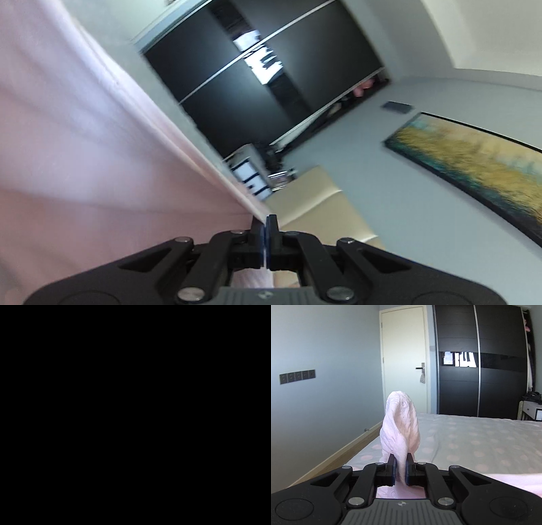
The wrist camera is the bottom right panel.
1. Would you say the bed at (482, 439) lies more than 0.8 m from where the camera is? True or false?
True.
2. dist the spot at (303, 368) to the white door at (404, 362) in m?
They're about 1.7 m apart.
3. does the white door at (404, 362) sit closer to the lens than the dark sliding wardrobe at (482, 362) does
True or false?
False.
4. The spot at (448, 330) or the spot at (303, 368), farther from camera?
The more distant is the spot at (448, 330).
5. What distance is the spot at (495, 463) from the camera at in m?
I'd say 0.7 m.
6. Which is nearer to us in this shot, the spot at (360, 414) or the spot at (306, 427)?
The spot at (306, 427), by the look of it.
